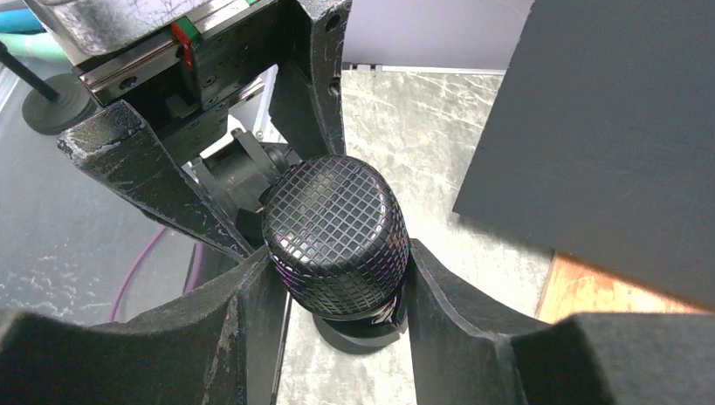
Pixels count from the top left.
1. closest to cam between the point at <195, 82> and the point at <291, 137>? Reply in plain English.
Should be the point at <195, 82>.
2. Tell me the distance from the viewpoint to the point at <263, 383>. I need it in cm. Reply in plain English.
Roughly 11.0 cm from the viewpoint.
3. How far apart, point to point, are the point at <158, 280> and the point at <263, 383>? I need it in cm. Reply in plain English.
About 42.0 cm apart.
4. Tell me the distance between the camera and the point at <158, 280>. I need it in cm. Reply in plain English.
It's about 46.7 cm away.
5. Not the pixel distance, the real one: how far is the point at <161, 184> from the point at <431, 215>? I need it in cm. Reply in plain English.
About 38.9 cm.
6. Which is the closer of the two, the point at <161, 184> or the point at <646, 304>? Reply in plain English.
The point at <161, 184> is in front.
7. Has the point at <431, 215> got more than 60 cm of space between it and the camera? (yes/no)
no
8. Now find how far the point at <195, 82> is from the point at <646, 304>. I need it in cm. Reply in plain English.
I get 49.5 cm.
